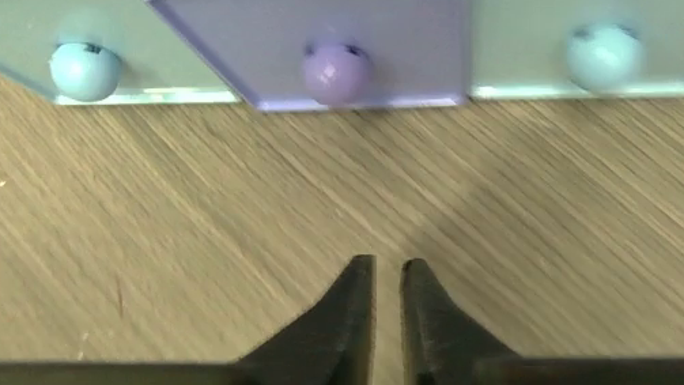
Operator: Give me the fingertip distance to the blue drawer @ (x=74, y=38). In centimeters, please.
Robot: about 11.2 centimeters
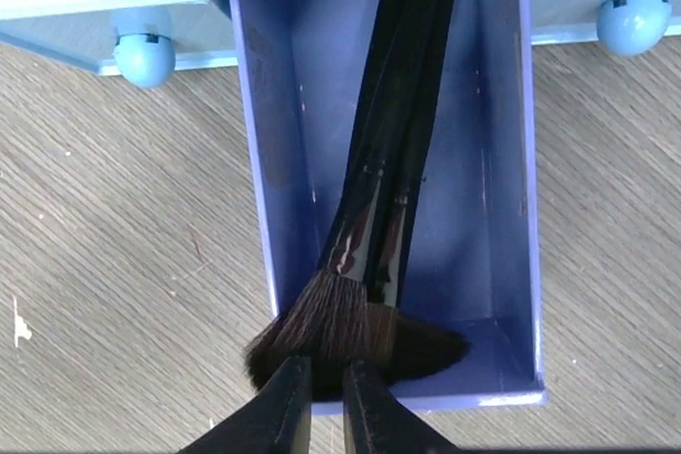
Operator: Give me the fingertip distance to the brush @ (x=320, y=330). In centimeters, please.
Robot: about 1.1 centimeters
